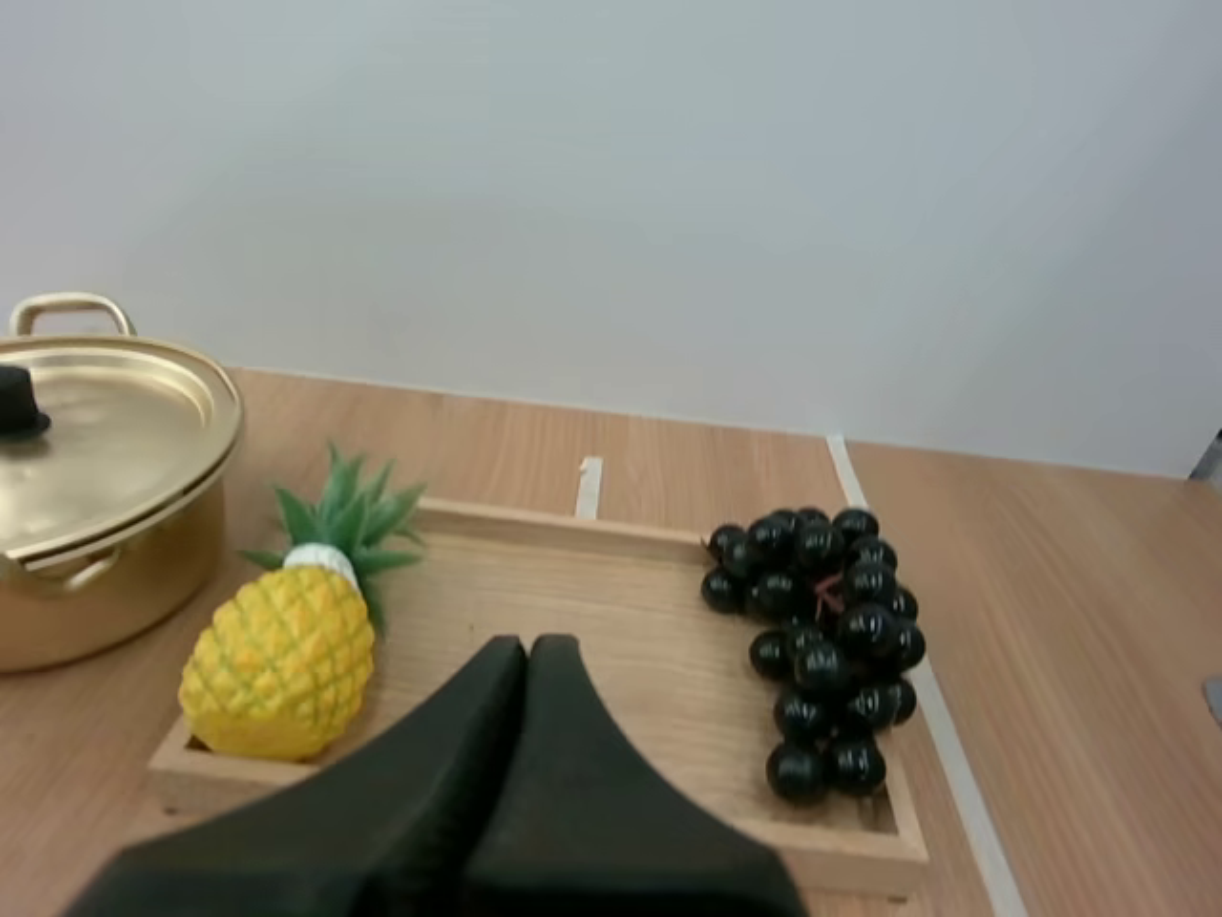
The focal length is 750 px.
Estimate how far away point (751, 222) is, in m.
0.44
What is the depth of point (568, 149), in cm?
42.1
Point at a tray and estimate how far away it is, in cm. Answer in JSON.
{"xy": [506, 572], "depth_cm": 36.0}
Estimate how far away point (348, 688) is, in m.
0.25
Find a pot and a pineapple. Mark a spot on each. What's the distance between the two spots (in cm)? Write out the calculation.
Pot: at (121, 425), depth ≈ 31.5 cm
Pineapple: at (277, 673), depth ≈ 23.4 cm
Difference across the image ≈ 13.3 cm
Depth difference = 31.5 − 23.4 = 8.1 cm
Distance = √(difference across the image² + depth difference²) = √(13.3² + 8.1²) = 15.6 cm
